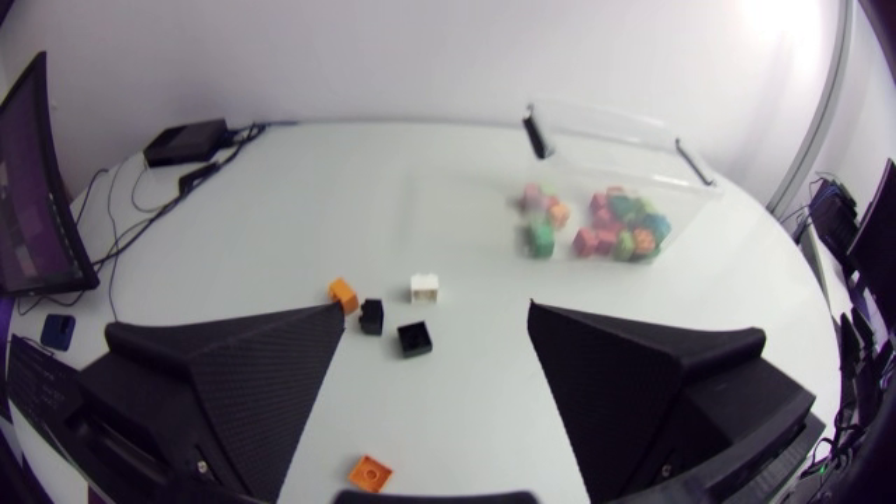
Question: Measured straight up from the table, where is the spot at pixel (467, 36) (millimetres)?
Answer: 210

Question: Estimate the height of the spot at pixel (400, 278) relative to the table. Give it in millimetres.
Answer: 0

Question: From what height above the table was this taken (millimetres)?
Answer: 337

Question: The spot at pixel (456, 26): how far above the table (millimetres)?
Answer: 232

